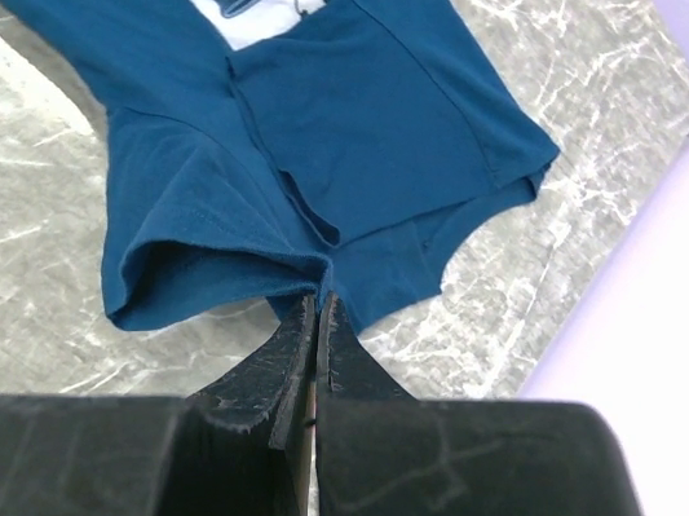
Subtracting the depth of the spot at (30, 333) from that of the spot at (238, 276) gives -123 mm.
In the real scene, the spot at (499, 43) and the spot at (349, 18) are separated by 165 mm, point to point.
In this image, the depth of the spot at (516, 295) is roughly 470 mm.
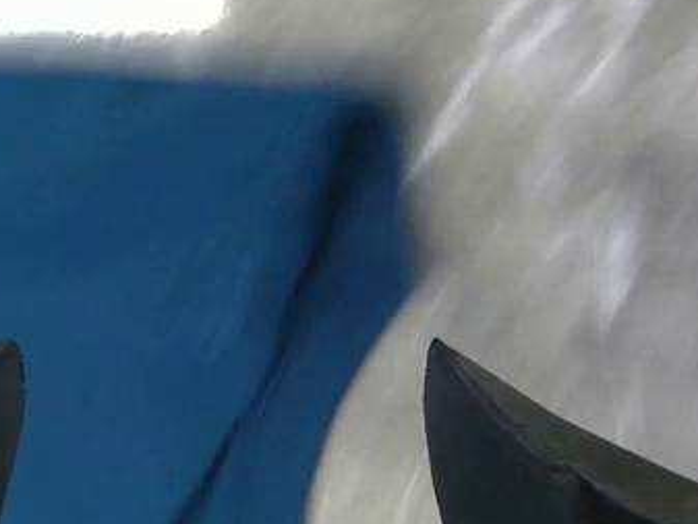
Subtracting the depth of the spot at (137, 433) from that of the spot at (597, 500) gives -147 mm.
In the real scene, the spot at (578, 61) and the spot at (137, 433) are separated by 152 mm, point to point.
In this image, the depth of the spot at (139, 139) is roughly 203 mm.
